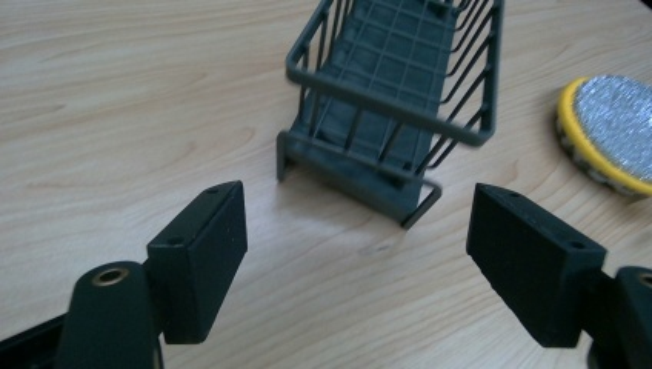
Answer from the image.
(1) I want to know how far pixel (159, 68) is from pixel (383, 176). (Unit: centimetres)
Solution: 19.3 cm
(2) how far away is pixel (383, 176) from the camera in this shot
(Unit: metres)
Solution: 0.205 m
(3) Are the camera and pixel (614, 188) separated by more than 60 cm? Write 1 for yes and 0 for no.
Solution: 0
